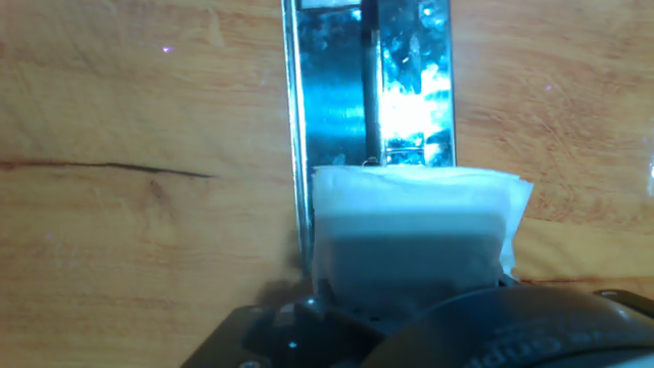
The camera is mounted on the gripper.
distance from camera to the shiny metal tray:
28.5 cm
